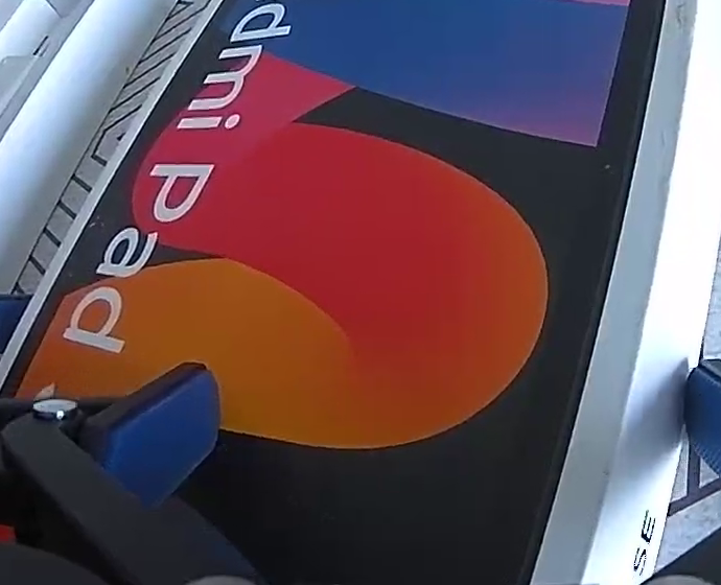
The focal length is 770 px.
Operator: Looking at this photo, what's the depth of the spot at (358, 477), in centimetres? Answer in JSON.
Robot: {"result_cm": 12.5}
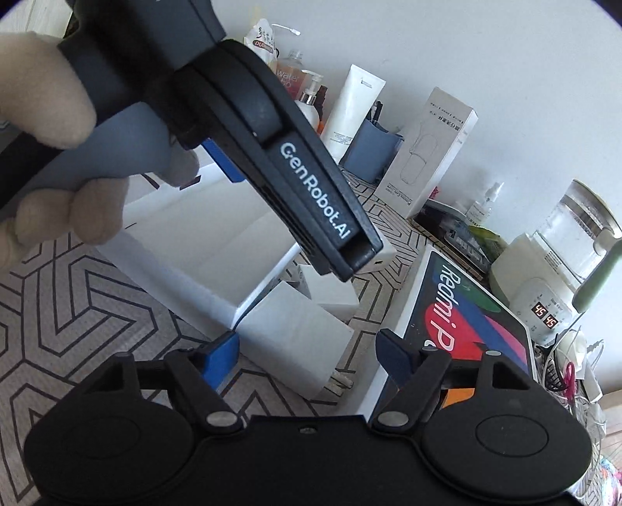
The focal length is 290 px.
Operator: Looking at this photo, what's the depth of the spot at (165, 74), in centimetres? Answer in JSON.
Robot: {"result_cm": 5.4}
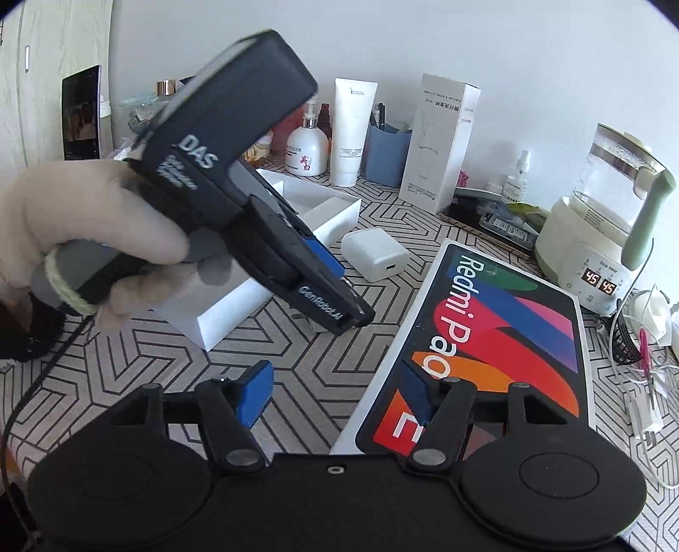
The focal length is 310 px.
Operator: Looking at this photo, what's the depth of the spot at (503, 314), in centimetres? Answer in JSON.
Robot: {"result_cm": 24.3}
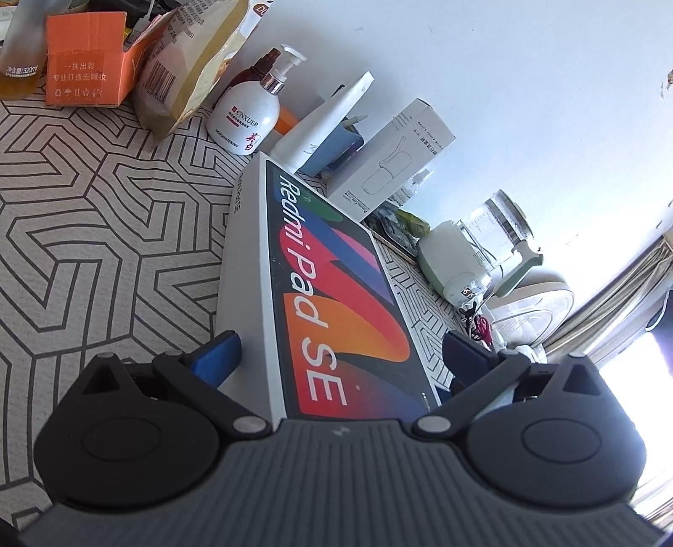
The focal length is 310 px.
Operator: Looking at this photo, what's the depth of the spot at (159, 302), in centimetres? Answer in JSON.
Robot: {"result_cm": 17.2}
